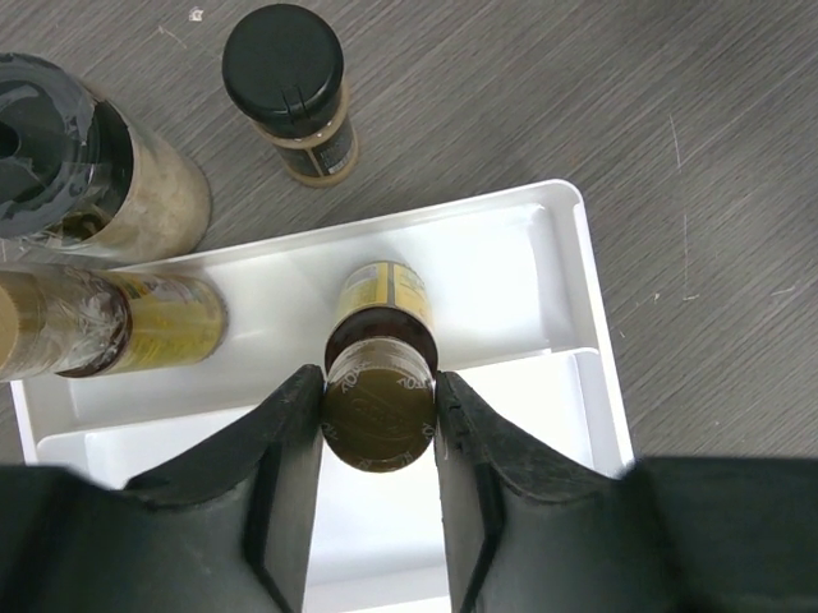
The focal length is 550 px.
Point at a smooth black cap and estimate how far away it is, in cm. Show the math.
Position in the image: (285, 64)
Opposite edges: (223, 70), (343, 70)
Size in pixels = 343 - 223 = 120 px
Real size ~ 4.0 cm
Distance = focal length * real size / size in pixels = 550 * 4.0 / 120 = 18.3 cm
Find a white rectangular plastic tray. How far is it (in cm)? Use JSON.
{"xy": [509, 262], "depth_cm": 28.4}
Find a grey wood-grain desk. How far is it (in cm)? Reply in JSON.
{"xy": [739, 128], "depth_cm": 28.4}
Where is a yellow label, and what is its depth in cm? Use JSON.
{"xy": [382, 296], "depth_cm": 18.1}
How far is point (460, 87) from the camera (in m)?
0.287
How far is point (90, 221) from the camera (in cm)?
19.5
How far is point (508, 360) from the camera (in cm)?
26.9
